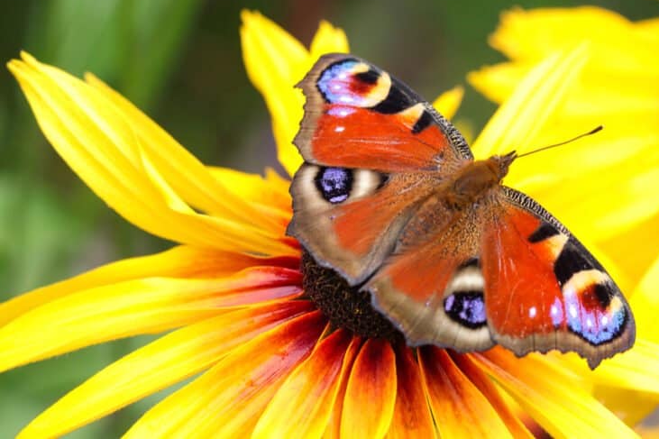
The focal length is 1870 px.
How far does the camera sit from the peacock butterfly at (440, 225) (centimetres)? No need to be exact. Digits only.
24
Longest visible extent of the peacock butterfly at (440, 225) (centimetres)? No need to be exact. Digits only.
5
